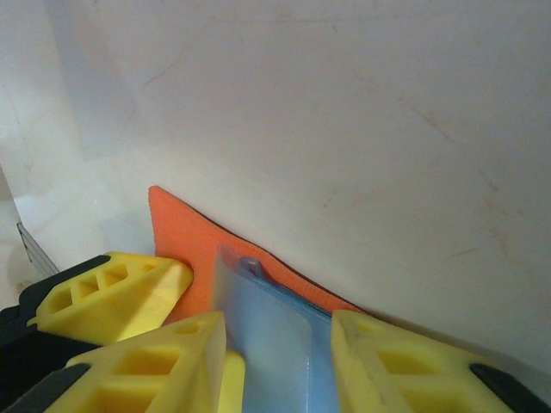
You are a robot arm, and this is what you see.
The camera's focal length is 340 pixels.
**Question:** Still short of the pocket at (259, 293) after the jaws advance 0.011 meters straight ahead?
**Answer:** Yes.

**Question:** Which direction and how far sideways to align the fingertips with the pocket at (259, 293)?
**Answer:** Left 0.007 meters.

